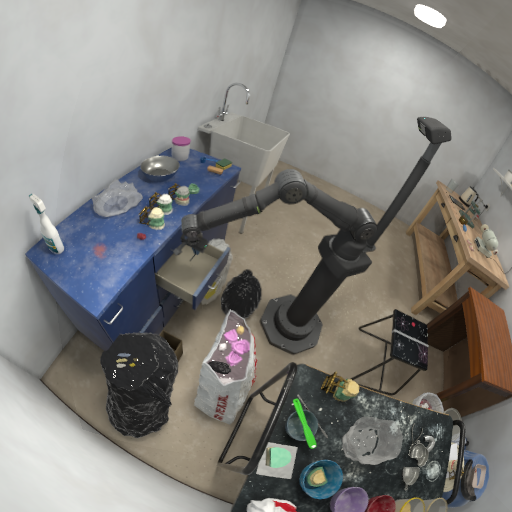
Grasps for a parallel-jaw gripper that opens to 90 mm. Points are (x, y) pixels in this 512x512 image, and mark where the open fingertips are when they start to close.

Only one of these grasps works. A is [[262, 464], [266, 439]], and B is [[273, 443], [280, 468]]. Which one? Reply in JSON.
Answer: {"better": "B", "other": "slips"}

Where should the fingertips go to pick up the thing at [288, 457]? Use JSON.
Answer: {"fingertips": [[275, 442], [279, 469]]}

